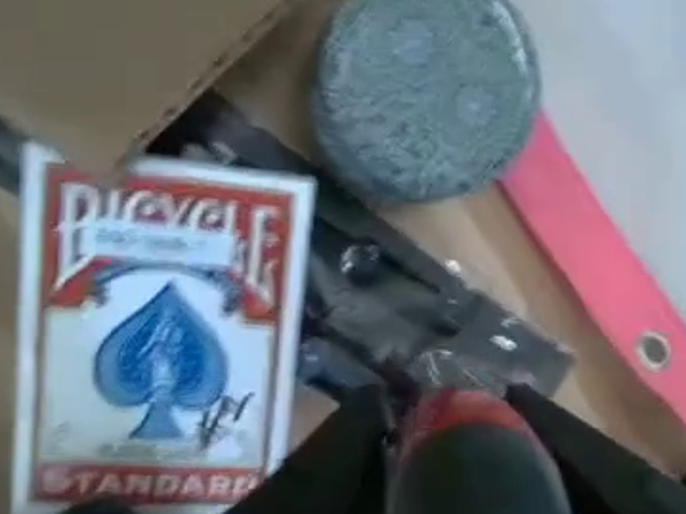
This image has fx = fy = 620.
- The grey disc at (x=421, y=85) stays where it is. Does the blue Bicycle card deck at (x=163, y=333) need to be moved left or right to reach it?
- right
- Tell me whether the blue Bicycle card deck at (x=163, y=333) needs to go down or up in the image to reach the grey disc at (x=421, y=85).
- up
